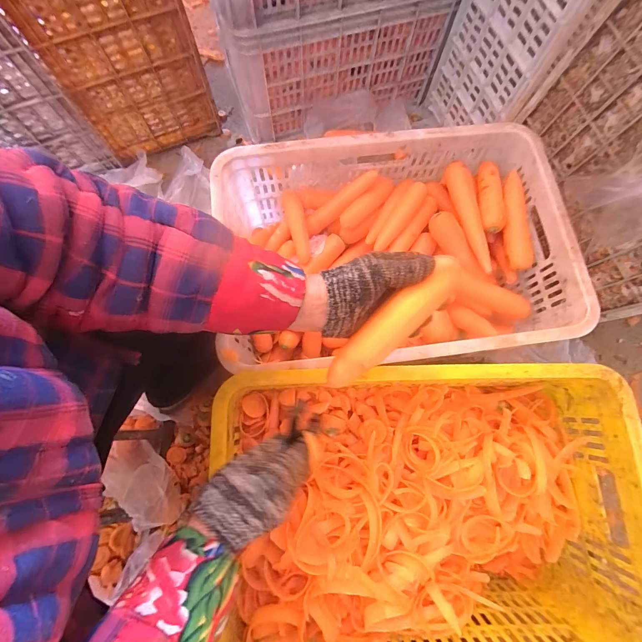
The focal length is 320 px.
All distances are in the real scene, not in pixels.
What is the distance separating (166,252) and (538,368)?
0.448 metres

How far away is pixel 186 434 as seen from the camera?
649 mm

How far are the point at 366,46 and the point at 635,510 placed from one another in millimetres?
919

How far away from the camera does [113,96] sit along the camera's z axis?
0.657 m

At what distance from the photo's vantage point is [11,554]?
17.0 centimetres

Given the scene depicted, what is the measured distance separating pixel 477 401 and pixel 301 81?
0.750 metres

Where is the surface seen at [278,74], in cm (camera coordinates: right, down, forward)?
(-9.1, -52.4, 68.3)

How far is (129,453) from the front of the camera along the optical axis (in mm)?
616

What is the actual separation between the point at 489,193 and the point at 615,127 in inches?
6.86

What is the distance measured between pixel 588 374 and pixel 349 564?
382 mm

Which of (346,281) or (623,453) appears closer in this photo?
(346,281)

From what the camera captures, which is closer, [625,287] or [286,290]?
[286,290]

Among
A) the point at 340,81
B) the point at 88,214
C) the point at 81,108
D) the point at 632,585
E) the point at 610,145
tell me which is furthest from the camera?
the point at 340,81

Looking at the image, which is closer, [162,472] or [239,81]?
[162,472]

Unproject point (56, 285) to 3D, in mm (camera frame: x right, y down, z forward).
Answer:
(-181, -24, 220)

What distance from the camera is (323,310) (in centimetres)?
29.8

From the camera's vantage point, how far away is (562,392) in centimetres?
50.7

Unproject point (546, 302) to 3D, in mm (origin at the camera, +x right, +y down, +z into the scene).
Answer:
(364, -29, 519)

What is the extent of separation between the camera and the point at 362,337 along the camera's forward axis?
0.310 m

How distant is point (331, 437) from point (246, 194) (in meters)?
0.438

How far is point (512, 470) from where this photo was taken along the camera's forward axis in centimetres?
46.7

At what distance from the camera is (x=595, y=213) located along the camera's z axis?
549 mm

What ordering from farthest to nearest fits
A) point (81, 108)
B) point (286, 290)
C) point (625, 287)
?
point (81, 108) > point (625, 287) > point (286, 290)
